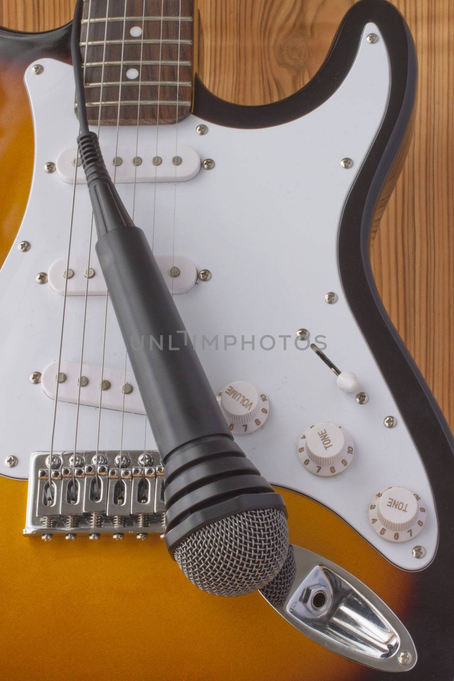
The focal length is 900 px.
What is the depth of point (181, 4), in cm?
55.0
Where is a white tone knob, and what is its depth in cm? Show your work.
Position in the image: (397, 514)
Opposite edges: (371, 501), (423, 526)
Span in the image = sqrt((423 - 371)^2 + (526 - 501)^2) = 58 px
Physical span ≈ 2.6 cm
Depth = focal length * physical span / span in the image = 900 * 2.6 / 58 = 40.3 cm
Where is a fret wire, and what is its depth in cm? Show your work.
Position in the image: (137, 102)
Opposite edges: (74, 104), (190, 102)
Span in the image = sqrt((190 - 74)^2 + (104 - 102)^2) = 116 px
Physical span ≈ 6.6 cm
Depth = focal length * physical span / span in the image = 900 * 6.6 / 116 = 51.2 cm
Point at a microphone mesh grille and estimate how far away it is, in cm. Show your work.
Position in the image: (236, 552)
Opposite edges: (183, 571), (288, 533)
Span in the image = sqrt((288 - 183)^2 + (571 - 533)^2) = 112 px
Physical span ≈ 4.3 cm
Depth = focal length * physical span / span in the image = 900 * 4.3 / 112 = 34.6 cm
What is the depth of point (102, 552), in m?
0.416
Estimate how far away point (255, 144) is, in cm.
50.3
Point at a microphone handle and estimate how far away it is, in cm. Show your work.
Position in the image: (157, 344)
Opposite edges: (114, 230), (194, 439)
Span in the image = sqrt((194 - 114)^2 + (439 - 230)^2) = 224 px
Physical span ≈ 9.8 cm
Depth = focal length * physical span / span in the image = 900 * 9.8 / 224 = 39.4 cm
